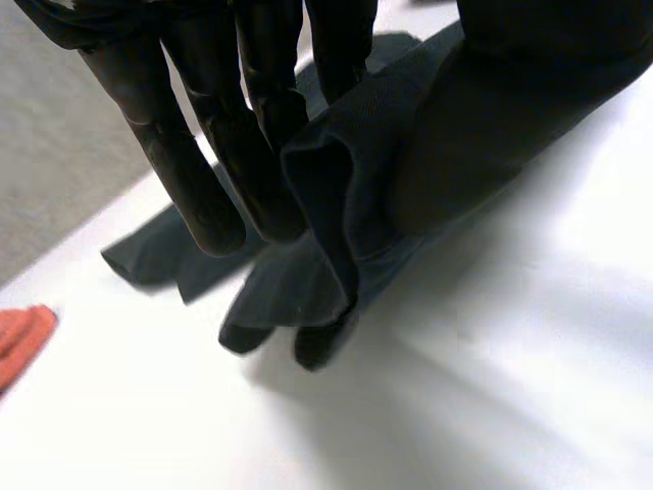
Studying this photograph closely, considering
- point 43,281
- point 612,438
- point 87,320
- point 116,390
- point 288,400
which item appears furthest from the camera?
point 43,281

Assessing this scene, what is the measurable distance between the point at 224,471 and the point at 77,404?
16.9 centimetres

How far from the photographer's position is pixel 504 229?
26.2 centimetres

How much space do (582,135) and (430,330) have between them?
0.618 ft

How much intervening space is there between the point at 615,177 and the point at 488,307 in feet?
0.40

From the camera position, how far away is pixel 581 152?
0.28 metres

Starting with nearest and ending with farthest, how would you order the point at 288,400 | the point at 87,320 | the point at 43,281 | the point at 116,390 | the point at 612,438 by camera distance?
the point at 612,438
the point at 288,400
the point at 116,390
the point at 87,320
the point at 43,281

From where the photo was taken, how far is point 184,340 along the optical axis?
32.1 centimetres

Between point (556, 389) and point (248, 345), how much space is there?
7.18 inches

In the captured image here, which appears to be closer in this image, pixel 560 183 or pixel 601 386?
pixel 601 386

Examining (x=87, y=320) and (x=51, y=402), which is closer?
(x=51, y=402)

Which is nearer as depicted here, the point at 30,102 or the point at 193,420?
the point at 193,420

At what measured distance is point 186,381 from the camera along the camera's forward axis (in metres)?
0.29

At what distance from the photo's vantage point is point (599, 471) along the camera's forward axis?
0.16m

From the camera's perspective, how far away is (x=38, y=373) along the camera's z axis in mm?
382

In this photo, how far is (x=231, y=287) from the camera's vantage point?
1.131 feet

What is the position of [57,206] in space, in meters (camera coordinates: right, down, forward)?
(-0.449, -0.069, 0.660)

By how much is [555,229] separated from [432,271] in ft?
0.26

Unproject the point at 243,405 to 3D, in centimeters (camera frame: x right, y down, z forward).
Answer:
(-5.4, 10.1, 25.6)

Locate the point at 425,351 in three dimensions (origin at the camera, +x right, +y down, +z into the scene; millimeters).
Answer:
(56, 59, 227)

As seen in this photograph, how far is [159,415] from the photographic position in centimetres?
27.3

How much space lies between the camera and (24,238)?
64.4 centimetres

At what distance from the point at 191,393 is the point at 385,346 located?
0.465 feet
